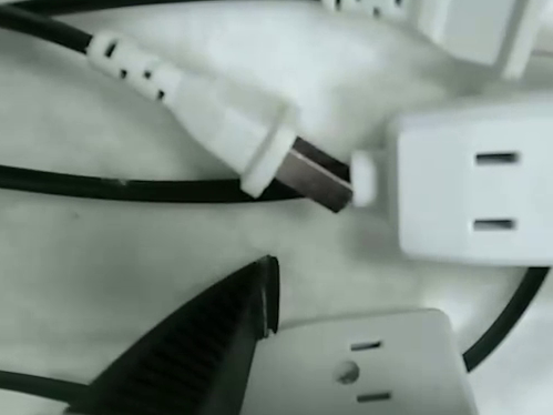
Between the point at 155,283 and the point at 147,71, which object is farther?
the point at 155,283

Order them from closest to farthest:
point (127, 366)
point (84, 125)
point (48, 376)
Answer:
point (127, 366)
point (84, 125)
point (48, 376)

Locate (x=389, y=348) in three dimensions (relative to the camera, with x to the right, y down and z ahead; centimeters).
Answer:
(2.5, 3.1, 11.1)

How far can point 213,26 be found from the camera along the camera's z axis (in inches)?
3.99

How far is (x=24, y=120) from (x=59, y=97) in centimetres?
1.0

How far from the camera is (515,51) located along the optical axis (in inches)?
3.51

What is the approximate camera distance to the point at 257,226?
11.7 centimetres

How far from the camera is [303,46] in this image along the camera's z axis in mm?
101

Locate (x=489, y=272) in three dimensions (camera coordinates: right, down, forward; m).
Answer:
(0.050, 0.015, 0.116)

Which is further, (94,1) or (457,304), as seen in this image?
(457,304)

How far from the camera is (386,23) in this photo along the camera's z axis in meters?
0.098

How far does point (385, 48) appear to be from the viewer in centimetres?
10.0

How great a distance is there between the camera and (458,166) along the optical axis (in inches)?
3.48

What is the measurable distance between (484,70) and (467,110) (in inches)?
0.73

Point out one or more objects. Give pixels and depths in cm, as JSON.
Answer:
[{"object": "outlet block", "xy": [520, 190], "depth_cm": 8.7}, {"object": "white socket", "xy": [354, 391], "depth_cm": 10.5}]

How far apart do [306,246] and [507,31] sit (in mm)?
61

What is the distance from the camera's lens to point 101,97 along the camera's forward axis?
10.8 centimetres
